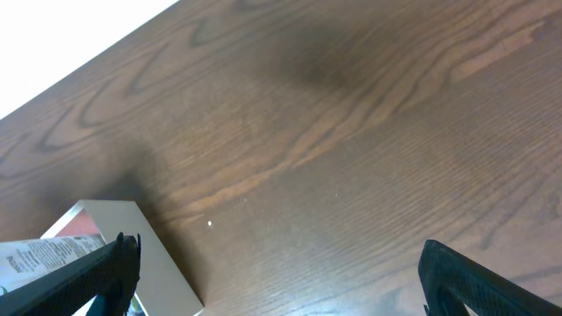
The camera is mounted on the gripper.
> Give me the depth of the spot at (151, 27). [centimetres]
Looks like 48.6 centimetres.
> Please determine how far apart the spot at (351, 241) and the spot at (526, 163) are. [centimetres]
Approximately 21.1 centimetres.
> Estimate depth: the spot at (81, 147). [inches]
18.8 inches from the camera.
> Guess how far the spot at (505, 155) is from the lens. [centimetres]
Looks like 31.9 centimetres.
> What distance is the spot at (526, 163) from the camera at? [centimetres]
It's about 31.2 centimetres away.
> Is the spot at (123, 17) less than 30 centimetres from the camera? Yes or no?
No
